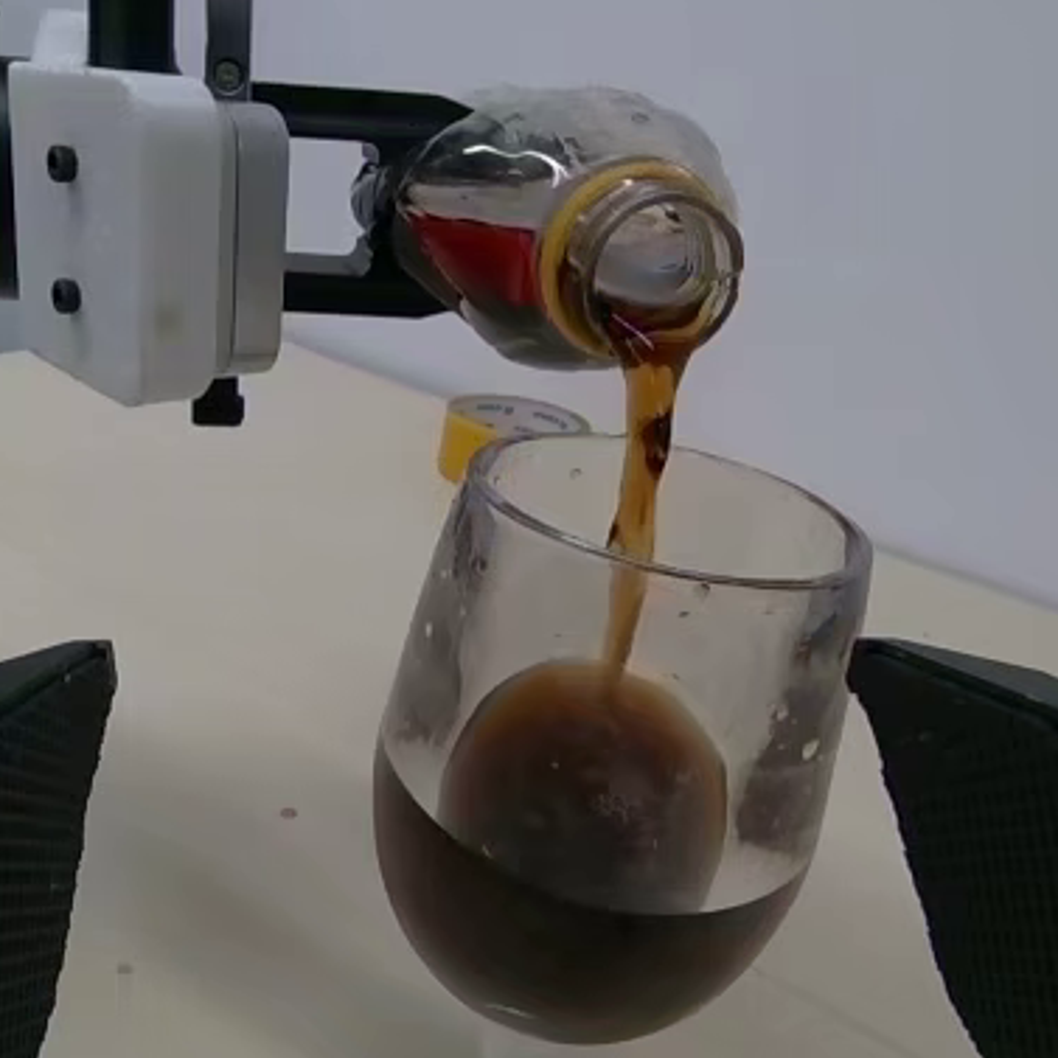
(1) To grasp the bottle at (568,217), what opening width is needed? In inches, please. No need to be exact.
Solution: 2
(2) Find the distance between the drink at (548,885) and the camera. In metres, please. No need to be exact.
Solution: 0.16
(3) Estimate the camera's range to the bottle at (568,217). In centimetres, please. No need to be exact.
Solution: 16
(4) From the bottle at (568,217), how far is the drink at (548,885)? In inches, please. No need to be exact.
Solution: 4
